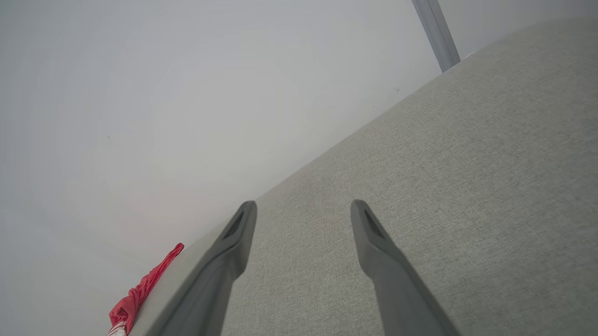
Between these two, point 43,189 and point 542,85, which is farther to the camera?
point 43,189

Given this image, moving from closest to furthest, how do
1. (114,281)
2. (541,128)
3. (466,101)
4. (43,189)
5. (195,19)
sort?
(541,128), (466,101), (195,19), (43,189), (114,281)

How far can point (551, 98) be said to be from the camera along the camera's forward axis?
0.211 m

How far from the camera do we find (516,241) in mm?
157

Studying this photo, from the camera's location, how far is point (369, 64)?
53.0 centimetres

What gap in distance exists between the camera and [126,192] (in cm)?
71.7

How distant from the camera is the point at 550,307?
126 millimetres

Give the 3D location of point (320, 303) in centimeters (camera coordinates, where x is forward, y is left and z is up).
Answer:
(22.1, -2.2, -13.0)

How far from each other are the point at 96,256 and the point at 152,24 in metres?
0.907

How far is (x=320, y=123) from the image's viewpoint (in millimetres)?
602

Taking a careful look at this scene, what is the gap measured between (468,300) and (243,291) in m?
0.252

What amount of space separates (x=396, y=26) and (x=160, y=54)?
525 mm

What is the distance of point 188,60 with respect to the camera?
1.735 feet

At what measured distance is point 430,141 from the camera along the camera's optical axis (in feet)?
0.907

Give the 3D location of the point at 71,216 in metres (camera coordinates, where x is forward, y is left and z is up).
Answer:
(0.778, 0.781, -0.170)

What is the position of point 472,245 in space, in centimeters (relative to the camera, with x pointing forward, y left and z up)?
(17.3, -13.3, -5.9)

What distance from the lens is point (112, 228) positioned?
0.802 m

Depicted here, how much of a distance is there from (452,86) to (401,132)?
10.7 centimetres

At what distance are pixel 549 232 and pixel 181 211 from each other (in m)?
0.818

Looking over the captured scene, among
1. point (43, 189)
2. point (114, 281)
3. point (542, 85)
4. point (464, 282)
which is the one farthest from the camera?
point (114, 281)

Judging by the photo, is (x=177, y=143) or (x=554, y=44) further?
(x=177, y=143)

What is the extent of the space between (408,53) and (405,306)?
58.4 centimetres

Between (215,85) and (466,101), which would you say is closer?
(466,101)
